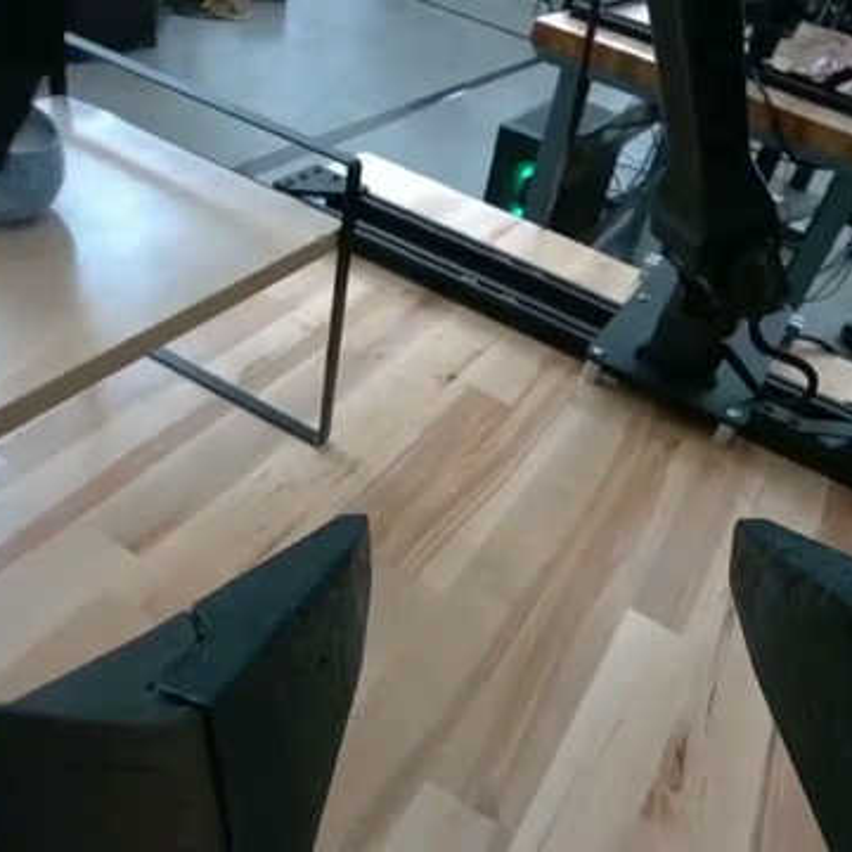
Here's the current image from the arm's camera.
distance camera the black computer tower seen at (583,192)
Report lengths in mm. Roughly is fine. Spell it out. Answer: one thousand nine hundred forty-five millimetres
